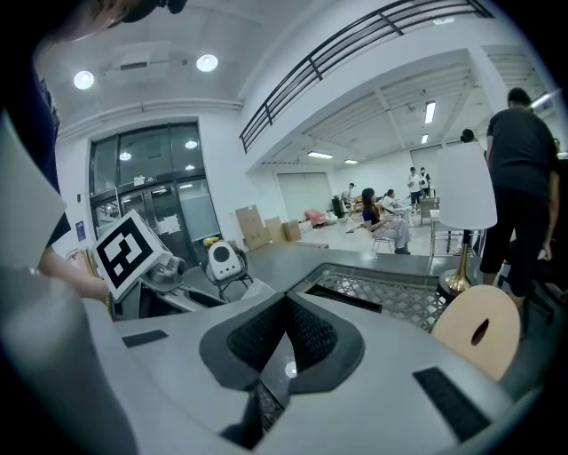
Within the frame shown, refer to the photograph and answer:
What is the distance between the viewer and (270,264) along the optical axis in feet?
8.862

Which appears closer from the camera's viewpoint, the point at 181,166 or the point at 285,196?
the point at 181,166

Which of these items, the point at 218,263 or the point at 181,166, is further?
the point at 181,166

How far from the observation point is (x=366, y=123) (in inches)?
98.60

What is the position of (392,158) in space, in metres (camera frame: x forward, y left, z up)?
(4.274, -4.439, 2.789)

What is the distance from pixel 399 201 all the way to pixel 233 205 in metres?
4.459

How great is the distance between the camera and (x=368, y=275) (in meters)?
0.463

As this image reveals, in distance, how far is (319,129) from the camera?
105.88 inches

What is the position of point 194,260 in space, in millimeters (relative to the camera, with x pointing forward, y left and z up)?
(3375, 2576, -984)

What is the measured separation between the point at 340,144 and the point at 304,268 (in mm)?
3993

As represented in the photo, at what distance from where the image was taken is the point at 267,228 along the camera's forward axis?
14.596 feet

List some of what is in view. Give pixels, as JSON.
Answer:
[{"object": "small white disc", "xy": [289, 368]}]

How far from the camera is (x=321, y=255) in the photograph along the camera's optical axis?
2.422 metres

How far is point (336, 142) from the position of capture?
3582 mm

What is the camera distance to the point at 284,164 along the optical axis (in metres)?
4.909

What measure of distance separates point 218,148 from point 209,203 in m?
1.720

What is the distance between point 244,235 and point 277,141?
2606 millimetres

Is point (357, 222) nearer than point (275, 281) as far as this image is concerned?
No
